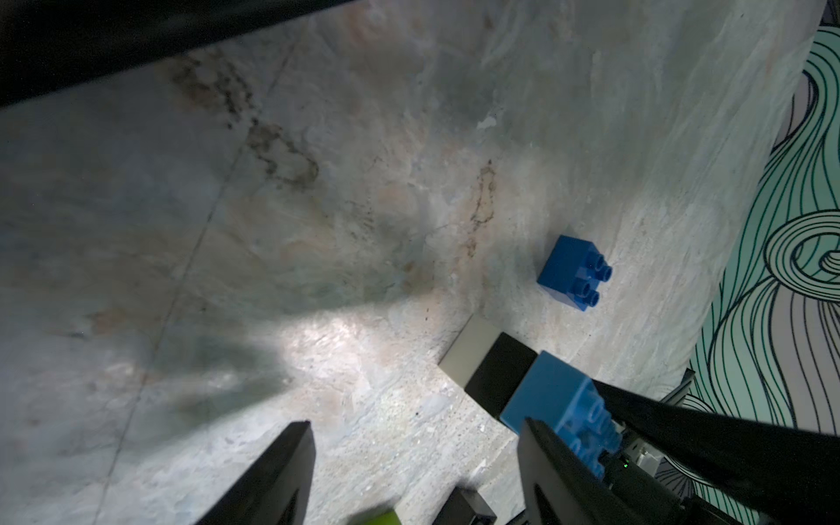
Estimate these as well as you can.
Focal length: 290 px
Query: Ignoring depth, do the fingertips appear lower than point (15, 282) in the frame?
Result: Yes.
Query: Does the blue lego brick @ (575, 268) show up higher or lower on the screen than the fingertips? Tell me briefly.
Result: The blue lego brick @ (575, 268) is higher in the photo.
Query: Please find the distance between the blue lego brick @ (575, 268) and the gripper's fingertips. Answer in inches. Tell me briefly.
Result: I'd put it at 5 inches.
